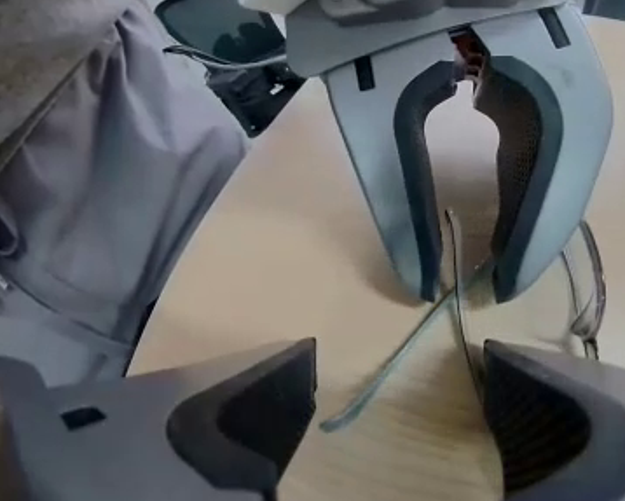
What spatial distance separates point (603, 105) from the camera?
0.054 metres

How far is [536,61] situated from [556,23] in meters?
0.024

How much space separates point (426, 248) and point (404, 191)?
3.0 centimetres

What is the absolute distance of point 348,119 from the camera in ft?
0.352

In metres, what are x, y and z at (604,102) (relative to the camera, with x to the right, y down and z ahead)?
(0.115, -0.059, 0.053)

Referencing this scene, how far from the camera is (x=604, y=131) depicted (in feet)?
0.186

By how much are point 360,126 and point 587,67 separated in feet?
0.345

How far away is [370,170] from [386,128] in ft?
0.066

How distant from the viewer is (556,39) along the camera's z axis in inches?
2.22

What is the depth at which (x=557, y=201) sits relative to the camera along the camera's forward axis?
3.00 inches

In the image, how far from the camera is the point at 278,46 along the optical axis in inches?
42.27

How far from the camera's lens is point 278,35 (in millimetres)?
1044

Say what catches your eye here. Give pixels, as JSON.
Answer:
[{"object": "lens", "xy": [585, 285]}]

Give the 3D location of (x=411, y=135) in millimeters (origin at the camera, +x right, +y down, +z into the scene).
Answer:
(41, -50, 101)

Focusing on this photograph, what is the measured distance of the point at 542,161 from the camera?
0.076 m
